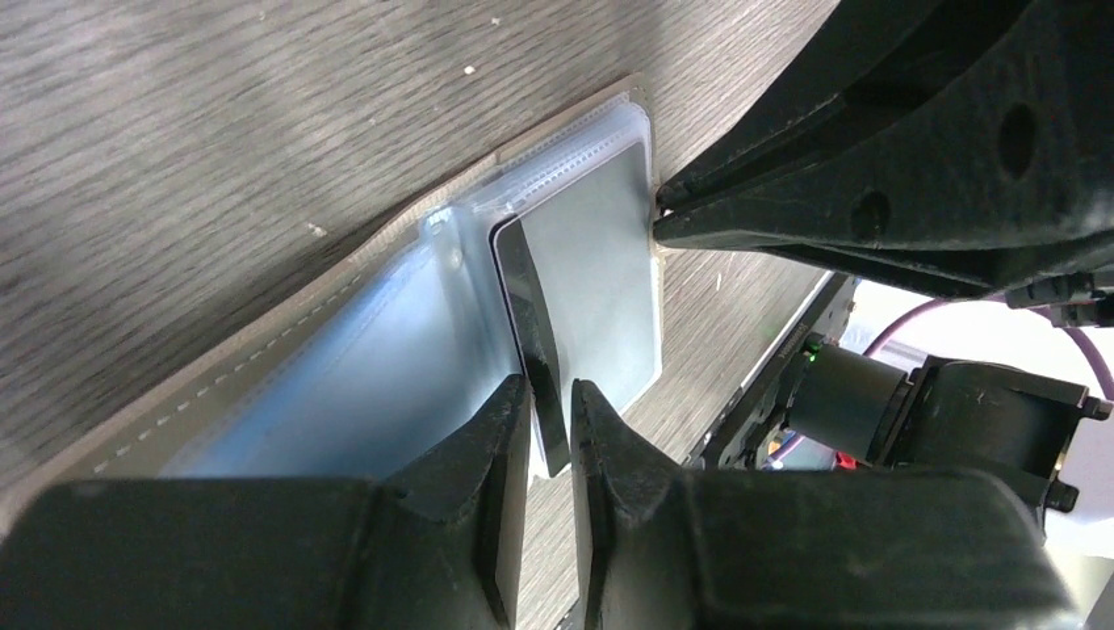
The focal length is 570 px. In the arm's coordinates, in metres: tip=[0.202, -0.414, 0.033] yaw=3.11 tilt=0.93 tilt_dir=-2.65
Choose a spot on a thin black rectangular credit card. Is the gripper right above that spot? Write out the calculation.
Thin black rectangular credit card: pixel (528, 302)
Spot straight below the gripper: (547, 386)
Error right in the picture: about -0.006 m
Error up in the picture: about 0.027 m
Picture right, in the arm's axes = (cos(yaw), sin(yaw)) = (cos(3.11), sin(3.11)) = (-1.000, 0.032)
Picture up, in the arm's axes = (-sin(yaw), cos(yaw)) = (-0.032, -1.000)
Move = error right * picture right + error up * picture up = -0.006 * (-1.000, 0.032) + 0.027 * (-0.032, -1.000) = (0.005, -0.027) m
Goal = tip + move = (0.202, -0.414) + (0.005, -0.027) = (0.207, -0.441) m
Distance to move = sqrt(0.005^2 + (-0.027)^2) = 0.027 m
Lined up (within 0.02 m)? 0.027 >= 0.02, so no
